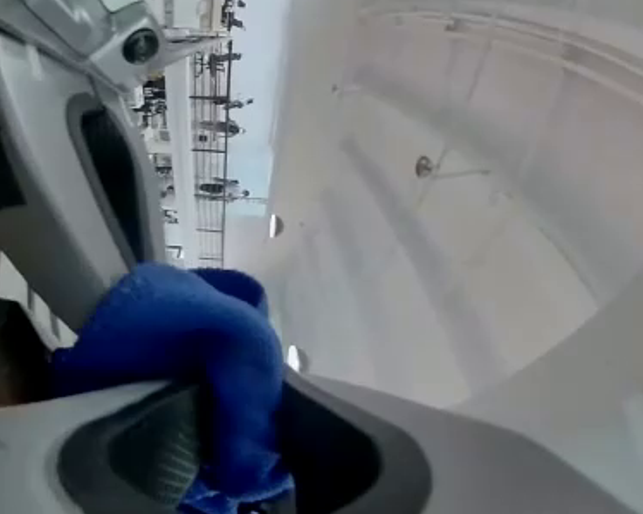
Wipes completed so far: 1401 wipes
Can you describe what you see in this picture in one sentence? A bunched-up blue cloth sits at the grey and black gripper, with a large pale surface beside it and a railing and other equipment in the background of a bright room, all seen sideways.
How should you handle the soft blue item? Grip it firmly enough that it doesn't slip, and keep its loose folds from snagging.
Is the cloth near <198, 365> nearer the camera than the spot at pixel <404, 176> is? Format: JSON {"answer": true}
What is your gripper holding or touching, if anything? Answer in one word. Cloth
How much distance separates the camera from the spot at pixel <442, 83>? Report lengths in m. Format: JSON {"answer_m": 2.5}
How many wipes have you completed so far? You have been told that 1401 wipes are complete so far.
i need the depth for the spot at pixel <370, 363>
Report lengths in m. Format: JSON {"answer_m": 3.7}
